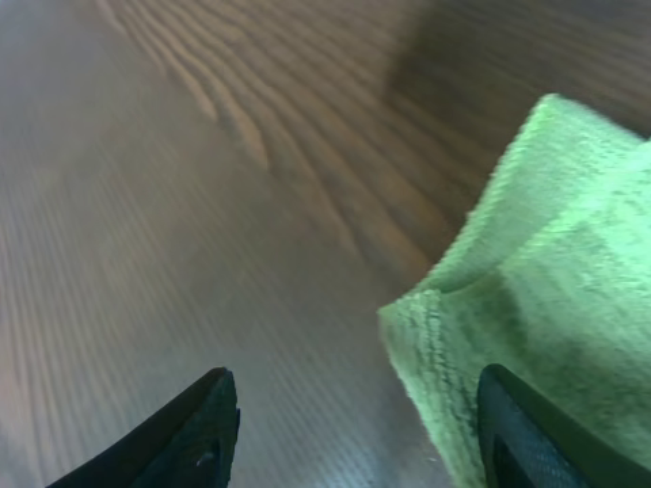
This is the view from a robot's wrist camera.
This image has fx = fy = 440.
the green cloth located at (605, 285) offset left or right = right: 6.0 cm
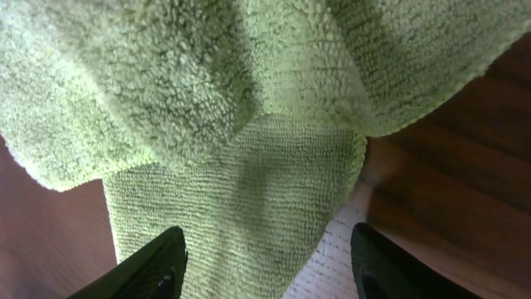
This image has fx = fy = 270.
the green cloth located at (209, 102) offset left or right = left: 1.6 cm
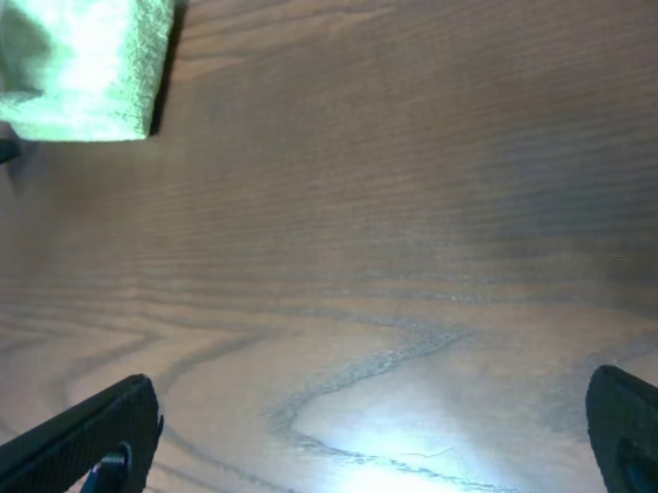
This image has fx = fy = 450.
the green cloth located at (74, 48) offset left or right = left: 21.0 cm
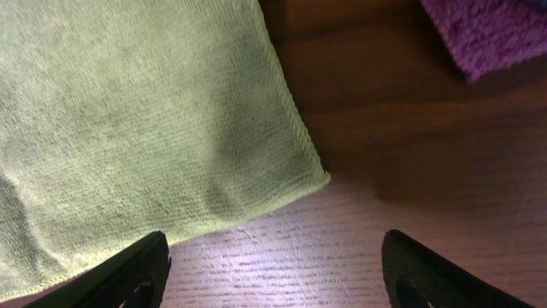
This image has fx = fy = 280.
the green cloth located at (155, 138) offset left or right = left: 5.3 cm
